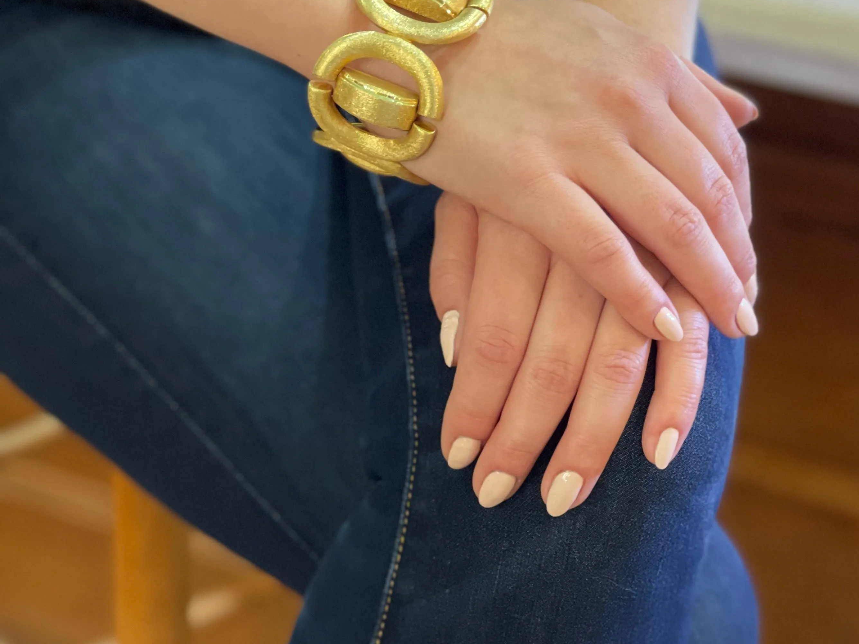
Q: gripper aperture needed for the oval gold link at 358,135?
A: 0.049m
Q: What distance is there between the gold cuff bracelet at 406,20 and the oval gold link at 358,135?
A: 0.048m
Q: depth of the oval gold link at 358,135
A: 0.671m
